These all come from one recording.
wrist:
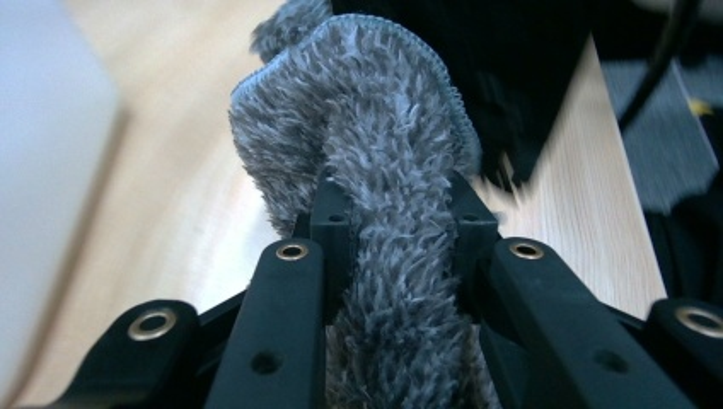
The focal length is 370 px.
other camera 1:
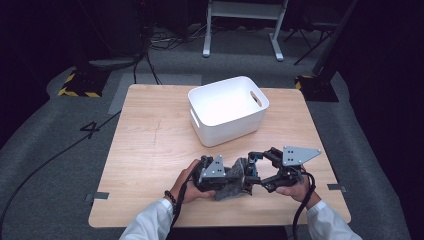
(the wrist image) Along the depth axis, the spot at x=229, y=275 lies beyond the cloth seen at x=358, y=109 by 9.7 centimeters.
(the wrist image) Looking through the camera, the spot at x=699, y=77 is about 134.0 centimeters away.
